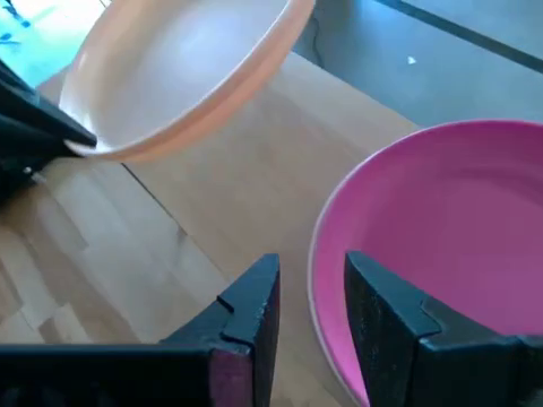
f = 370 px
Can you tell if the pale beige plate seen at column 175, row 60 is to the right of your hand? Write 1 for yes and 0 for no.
0
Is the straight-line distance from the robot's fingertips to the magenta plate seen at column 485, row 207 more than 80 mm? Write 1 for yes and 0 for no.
1
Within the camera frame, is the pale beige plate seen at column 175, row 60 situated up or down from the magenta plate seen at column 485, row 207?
Up.
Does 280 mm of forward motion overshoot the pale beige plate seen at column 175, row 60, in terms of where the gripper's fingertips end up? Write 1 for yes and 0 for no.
1
